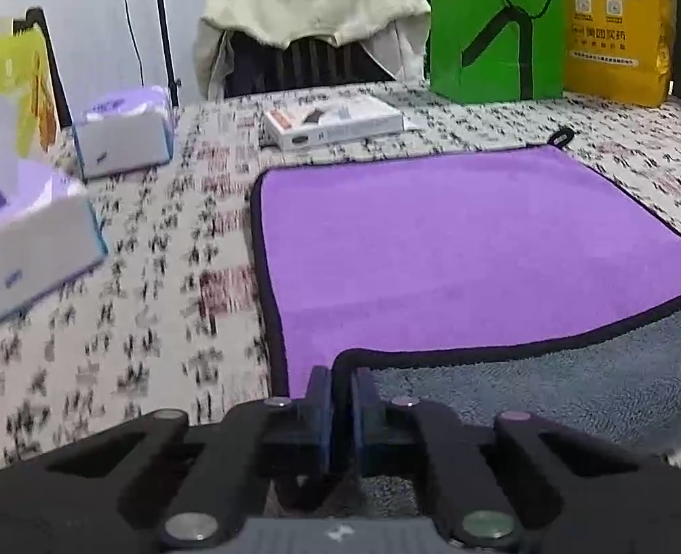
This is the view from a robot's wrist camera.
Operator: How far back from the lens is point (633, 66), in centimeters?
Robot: 59.7
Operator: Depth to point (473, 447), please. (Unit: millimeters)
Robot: 81
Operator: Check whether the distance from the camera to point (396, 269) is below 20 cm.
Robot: No.
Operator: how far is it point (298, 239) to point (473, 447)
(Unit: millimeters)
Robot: 246
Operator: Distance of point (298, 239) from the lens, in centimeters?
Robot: 31.7
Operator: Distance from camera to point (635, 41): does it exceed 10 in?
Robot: Yes.
